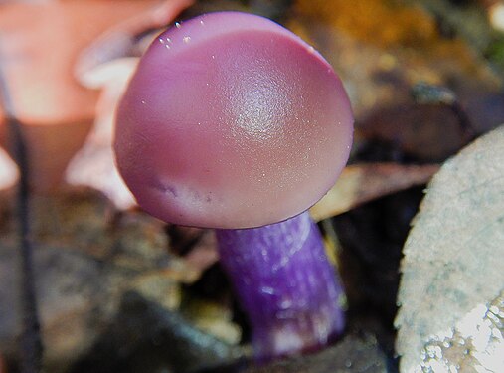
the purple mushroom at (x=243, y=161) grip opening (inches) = 1.1
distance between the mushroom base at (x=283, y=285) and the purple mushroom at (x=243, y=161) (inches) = 1.4
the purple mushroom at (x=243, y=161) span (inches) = 1.8
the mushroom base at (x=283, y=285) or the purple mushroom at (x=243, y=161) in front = purple mushroom
